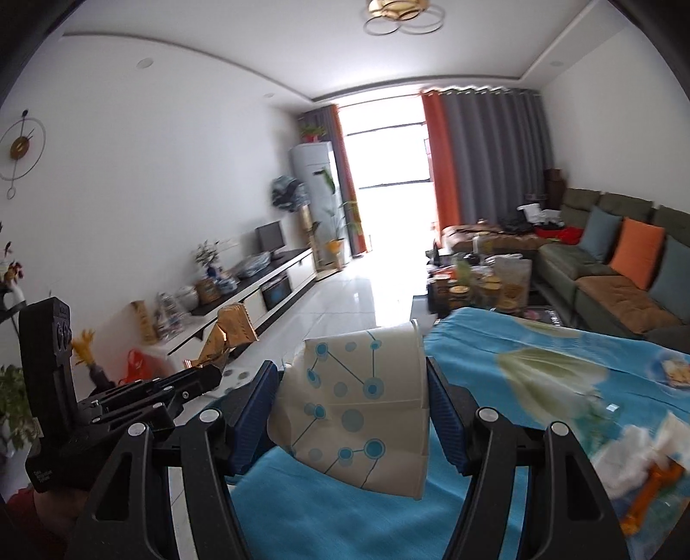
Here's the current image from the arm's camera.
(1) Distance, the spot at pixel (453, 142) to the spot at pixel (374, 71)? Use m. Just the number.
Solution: 1.38
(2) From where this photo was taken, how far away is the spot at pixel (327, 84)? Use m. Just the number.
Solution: 2.38
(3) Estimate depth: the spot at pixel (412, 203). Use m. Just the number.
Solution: 3.55
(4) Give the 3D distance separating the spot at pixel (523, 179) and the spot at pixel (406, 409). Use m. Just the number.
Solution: 3.83
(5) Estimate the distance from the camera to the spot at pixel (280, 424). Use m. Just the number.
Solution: 0.11
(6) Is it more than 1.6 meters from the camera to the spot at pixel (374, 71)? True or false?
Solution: true
